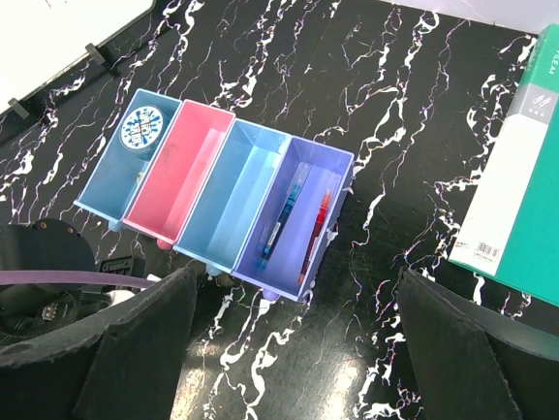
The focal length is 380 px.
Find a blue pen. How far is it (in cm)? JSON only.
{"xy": [301, 173], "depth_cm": 48.2}
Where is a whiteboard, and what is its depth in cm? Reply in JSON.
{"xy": [39, 32], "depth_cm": 55.2}
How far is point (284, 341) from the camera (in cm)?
44.5
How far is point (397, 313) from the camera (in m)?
0.429
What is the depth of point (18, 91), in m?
0.576
